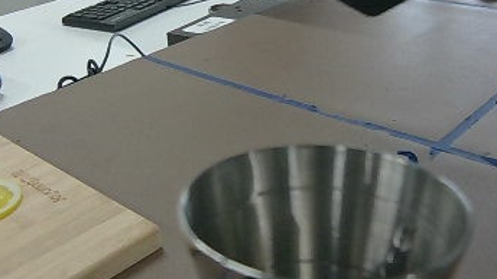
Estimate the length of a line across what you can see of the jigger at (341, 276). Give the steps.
Real span ≈ 7.0 cm
Endpoints: (200, 276), (452, 276)
Span in the image = 452 - 200 = 252 px
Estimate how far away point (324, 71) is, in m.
0.75
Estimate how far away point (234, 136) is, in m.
0.61
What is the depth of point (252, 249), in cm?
22.8
